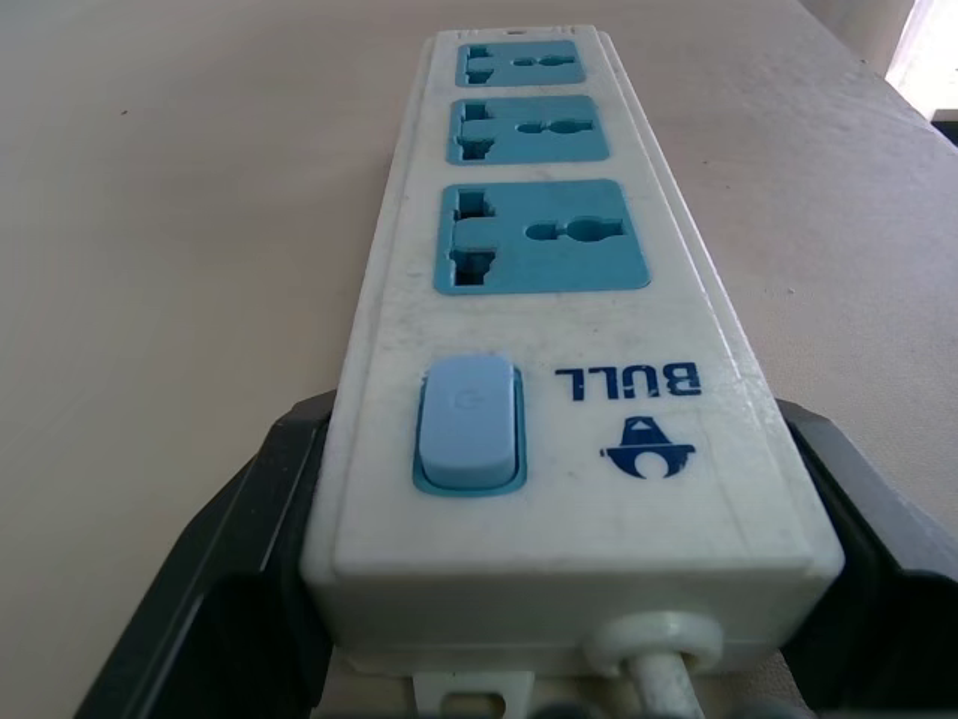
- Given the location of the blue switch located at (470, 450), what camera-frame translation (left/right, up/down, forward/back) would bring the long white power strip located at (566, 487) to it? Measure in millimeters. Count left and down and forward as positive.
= 11, -4, 0
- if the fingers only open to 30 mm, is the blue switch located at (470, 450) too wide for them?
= no
